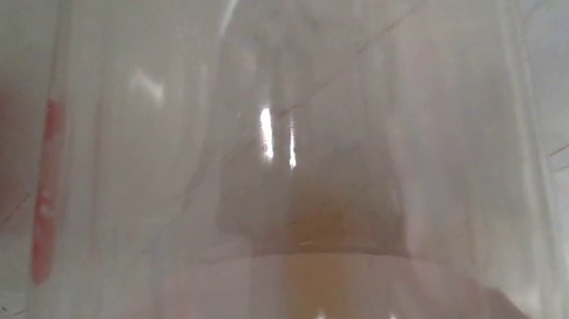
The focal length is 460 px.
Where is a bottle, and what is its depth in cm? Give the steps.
Position in the image: (297, 246)
Endpoints: (43, 164), (543, 164)
Size in pixels = 543 - 43 = 500 px
True size ~ 13.2 cm
Distance from the camera = focal length * true size / size in pixels = 460 * 13.2 / 500 = 12.1 cm
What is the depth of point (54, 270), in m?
0.127
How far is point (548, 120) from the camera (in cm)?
11.0
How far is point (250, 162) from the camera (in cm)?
11.9
